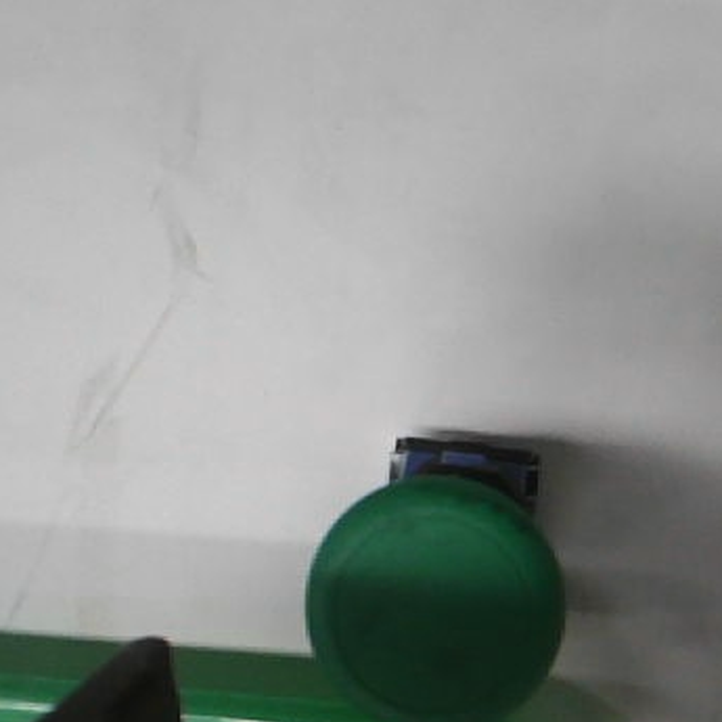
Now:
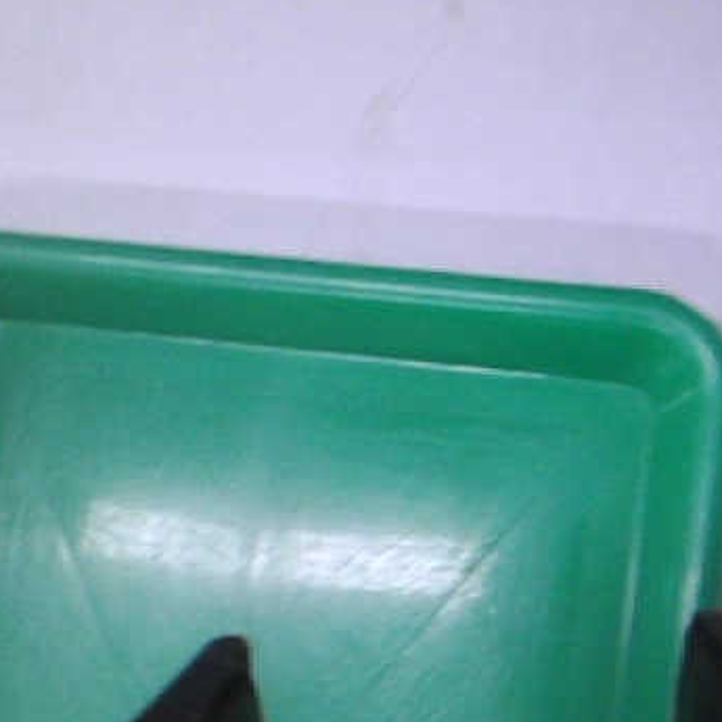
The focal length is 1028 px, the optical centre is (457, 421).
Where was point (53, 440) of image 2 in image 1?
out of view
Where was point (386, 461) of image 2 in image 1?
out of view
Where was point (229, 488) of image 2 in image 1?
out of view
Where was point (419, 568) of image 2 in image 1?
out of view
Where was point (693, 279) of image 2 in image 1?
hidden
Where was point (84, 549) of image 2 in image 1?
out of view
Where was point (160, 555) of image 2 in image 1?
out of view
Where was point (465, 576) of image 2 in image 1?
out of view
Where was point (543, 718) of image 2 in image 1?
out of view
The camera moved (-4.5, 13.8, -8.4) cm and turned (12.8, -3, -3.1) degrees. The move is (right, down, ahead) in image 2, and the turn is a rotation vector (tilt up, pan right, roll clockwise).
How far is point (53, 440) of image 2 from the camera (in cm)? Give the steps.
Match in image 1: out of view, so can't triangulate
Depth by eye ~ 31.1 cm
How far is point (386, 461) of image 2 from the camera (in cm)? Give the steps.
Match in image 1: out of view, so can't triangulate
Depth by eye ~ 29.9 cm
